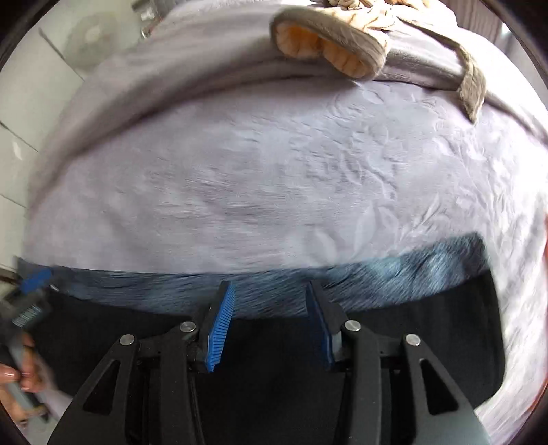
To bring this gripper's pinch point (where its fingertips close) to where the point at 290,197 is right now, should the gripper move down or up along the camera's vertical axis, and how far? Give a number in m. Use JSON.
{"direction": "up", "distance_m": 0.063}

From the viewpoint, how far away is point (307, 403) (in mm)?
110

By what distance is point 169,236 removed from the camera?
17.3 centimetres

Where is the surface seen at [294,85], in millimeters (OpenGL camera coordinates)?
(29, 171, -200)

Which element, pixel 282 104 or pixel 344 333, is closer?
pixel 344 333

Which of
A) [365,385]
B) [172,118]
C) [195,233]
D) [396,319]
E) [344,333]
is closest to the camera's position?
[365,385]

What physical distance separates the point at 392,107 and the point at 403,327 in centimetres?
21.1

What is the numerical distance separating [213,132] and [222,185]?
0.234 ft

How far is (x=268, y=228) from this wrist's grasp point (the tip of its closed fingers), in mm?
49

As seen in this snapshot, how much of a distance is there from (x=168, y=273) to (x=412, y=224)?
20.4cm

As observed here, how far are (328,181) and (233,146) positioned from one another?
0.312 ft

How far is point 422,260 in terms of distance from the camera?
0.423ft

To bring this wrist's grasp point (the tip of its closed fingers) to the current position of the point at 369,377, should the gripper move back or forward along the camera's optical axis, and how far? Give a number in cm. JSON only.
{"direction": "back", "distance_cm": 7.9}

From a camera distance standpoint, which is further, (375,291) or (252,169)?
(252,169)

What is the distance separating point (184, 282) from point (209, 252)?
0.03 meters

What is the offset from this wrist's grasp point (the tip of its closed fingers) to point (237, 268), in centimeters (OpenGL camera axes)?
(-2.5, 1.0, -2.5)

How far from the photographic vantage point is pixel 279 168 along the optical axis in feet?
0.55

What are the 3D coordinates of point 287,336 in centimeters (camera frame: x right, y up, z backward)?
(1.2, -7.2, -13.3)

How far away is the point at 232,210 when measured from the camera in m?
0.17

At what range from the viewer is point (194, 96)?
0.22 meters

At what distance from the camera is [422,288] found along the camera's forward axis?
0.405ft

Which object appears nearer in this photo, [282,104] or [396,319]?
[396,319]

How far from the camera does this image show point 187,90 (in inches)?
8.01

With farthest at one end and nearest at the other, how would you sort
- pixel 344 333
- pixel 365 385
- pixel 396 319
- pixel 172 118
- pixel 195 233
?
1. pixel 172 118
2. pixel 195 233
3. pixel 396 319
4. pixel 344 333
5. pixel 365 385

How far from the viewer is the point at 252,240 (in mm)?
157

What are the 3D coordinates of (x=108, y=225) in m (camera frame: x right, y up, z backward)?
(-0.188, 0.008, -0.194)

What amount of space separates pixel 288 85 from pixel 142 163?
196 millimetres
